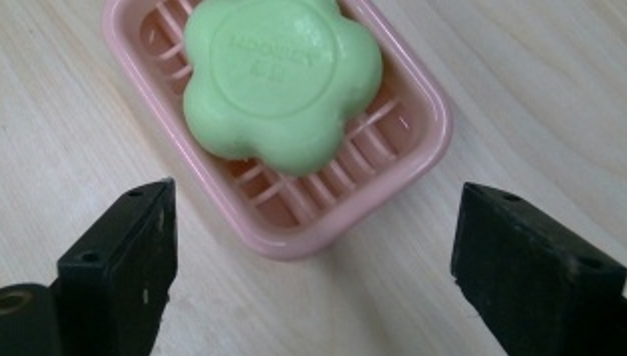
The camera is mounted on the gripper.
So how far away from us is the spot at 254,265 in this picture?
17.4 cm
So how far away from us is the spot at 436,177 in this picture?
17.9 cm
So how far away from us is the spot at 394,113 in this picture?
16.4 cm
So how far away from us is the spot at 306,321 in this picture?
17.2 cm
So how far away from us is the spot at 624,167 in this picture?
18.0 cm
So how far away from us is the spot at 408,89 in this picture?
15.4 cm
